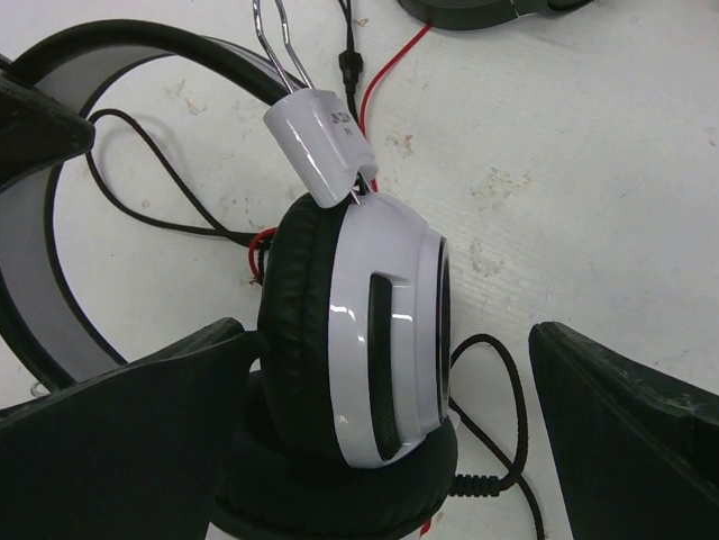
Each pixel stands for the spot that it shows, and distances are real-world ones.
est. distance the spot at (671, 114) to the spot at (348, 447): 280 mm.
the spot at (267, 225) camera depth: 333 mm.
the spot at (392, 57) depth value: 328 mm.
